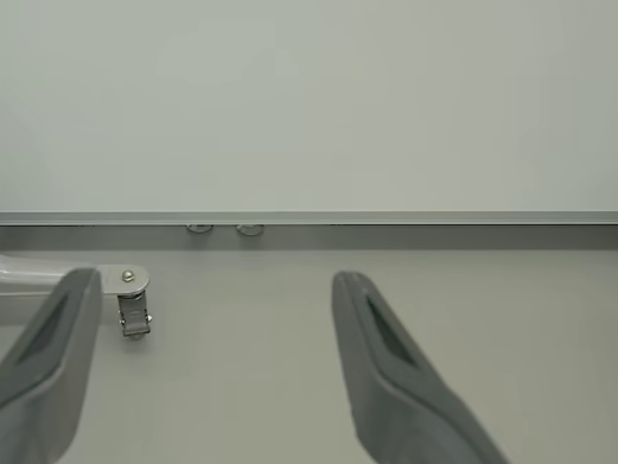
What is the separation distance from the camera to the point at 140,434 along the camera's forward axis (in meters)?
0.559

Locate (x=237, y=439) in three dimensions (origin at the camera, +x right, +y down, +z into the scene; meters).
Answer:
(-0.069, 0.208, 0.571)

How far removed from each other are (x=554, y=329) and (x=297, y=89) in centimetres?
42.1

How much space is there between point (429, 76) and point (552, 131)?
0.169 meters

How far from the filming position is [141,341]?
65.1 cm

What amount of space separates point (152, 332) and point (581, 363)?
48.9cm

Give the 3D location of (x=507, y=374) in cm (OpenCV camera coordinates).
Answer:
(21.6, 15.8, 68.4)

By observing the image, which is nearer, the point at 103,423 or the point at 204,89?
the point at 103,423

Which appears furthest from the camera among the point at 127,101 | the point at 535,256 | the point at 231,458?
the point at 535,256

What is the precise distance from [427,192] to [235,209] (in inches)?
9.30

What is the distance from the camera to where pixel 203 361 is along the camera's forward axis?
2.103 feet

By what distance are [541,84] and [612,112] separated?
0.098 meters

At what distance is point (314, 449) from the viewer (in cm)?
57.6

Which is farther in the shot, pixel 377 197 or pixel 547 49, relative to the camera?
pixel 377 197

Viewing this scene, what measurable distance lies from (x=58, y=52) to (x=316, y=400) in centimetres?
45.3

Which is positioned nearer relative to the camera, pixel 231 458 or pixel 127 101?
pixel 231 458

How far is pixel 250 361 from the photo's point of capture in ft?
2.133

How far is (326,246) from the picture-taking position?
0.826 m

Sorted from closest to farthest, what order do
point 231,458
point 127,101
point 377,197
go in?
point 231,458
point 127,101
point 377,197

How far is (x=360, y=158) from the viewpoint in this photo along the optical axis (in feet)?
2.323

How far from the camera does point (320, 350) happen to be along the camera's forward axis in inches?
26.53

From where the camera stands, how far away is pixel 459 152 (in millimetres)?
723

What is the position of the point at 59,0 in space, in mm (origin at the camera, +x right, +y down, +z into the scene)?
(-239, -227, 539)
